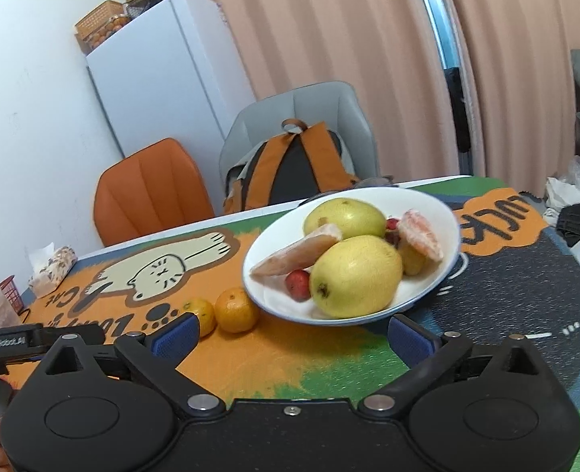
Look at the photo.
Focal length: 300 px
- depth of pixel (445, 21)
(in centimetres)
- about 104.1 cm
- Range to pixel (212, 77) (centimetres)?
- about 94.6 cm
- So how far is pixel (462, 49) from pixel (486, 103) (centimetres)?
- about 29.4 cm
